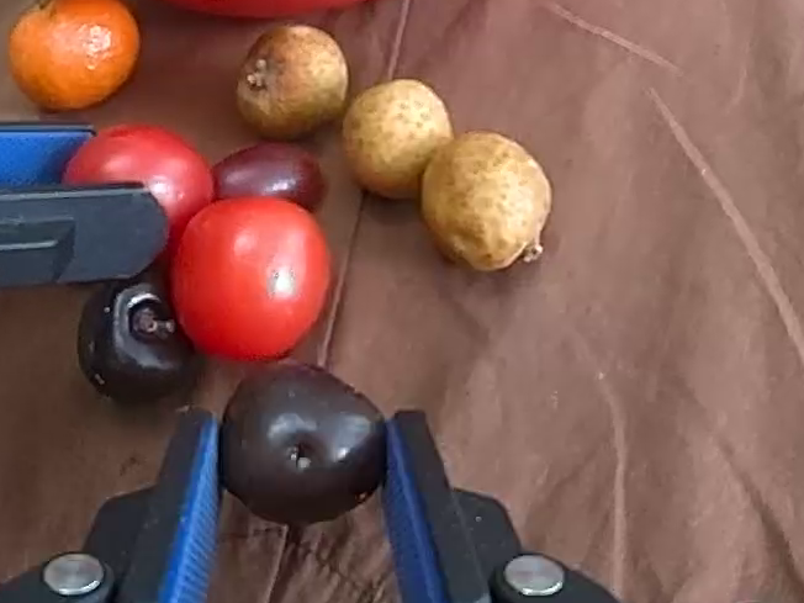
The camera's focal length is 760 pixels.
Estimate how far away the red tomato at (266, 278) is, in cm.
15.0
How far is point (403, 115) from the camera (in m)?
0.156
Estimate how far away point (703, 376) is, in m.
0.127
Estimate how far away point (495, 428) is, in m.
0.135
